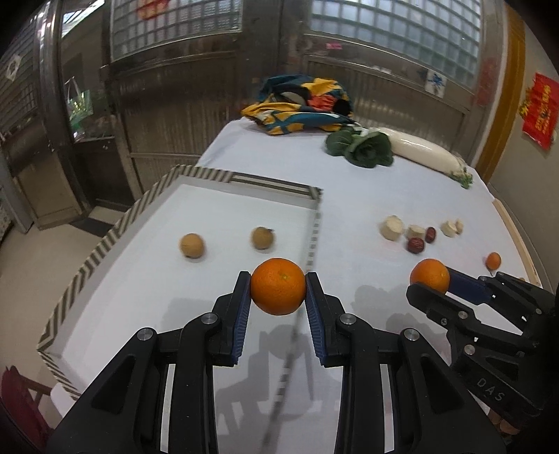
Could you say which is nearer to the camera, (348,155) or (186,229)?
(186,229)

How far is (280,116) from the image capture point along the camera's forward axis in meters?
0.473

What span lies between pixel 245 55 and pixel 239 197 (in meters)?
0.563

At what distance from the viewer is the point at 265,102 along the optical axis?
1.780 ft

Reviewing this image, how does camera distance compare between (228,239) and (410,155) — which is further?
(410,155)

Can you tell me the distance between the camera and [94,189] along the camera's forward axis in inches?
50.98

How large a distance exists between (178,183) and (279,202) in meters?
0.165

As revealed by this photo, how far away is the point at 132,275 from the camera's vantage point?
0.199 metres

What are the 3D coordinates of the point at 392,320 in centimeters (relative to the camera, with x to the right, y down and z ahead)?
(12.1, 9.7, 18.7)

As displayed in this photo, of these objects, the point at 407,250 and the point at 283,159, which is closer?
the point at 407,250

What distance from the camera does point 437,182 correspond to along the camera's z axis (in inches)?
16.23

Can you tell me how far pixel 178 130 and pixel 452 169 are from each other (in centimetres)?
99.2

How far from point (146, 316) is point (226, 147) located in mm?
375

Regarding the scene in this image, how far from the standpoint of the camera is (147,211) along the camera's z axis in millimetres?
257

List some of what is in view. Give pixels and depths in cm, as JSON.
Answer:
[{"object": "round orange mandarin", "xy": [278, 286], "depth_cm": 10.4}, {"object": "white-covered counter", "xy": [367, 196], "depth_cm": 33.7}]

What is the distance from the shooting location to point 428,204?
0.341m

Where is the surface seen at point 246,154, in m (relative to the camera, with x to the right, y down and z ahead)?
(-0.060, -0.146, 0.410)

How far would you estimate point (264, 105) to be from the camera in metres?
0.470
